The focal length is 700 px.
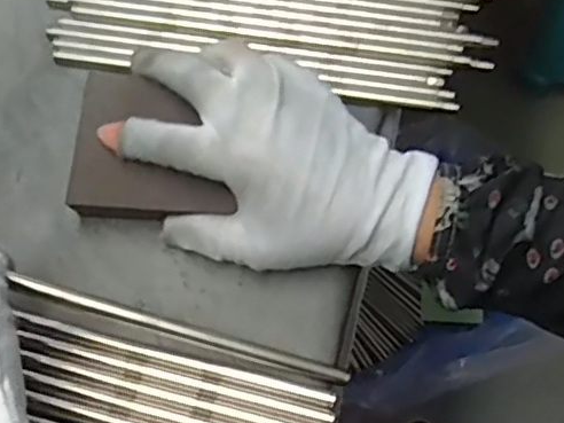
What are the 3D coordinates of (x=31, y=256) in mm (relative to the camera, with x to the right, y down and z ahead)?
(-121, 21, 358)

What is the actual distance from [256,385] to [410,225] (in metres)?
0.10

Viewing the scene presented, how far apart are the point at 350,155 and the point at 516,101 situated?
1.08 m

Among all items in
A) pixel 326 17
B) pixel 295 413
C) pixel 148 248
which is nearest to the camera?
pixel 295 413

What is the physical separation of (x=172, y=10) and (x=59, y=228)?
14.1cm

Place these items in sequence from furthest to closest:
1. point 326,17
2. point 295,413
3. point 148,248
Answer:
point 326,17 > point 148,248 > point 295,413

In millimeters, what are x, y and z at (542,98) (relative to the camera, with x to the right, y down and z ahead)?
(493, -214, 1280)

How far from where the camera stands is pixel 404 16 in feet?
1.31

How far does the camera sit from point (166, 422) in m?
0.31

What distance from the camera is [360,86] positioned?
0.39 metres

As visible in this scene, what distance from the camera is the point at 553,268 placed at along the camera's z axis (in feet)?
1.00

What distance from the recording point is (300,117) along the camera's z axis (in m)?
0.32

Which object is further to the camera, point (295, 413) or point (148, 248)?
point (148, 248)

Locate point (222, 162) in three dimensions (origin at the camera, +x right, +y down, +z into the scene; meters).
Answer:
(-0.025, -0.022, 0.314)

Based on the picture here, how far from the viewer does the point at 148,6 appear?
413 mm

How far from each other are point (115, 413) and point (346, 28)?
23.6 centimetres

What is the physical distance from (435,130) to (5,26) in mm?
763

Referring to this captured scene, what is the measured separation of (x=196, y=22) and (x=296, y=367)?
8.07 inches

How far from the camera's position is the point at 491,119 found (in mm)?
1334

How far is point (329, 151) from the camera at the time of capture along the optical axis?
12.51 inches

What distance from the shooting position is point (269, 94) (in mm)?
321
